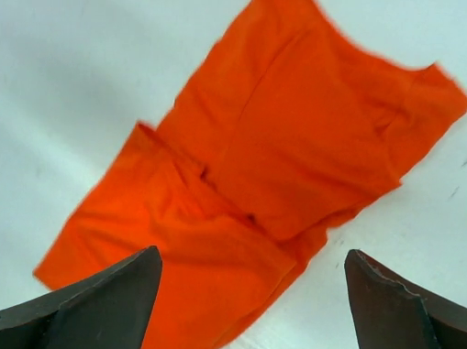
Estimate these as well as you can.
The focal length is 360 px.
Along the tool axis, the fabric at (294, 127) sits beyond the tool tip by 0.205 metres.
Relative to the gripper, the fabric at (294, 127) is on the right.
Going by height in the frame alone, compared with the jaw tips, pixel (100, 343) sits lower.
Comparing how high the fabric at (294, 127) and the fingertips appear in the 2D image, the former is higher.
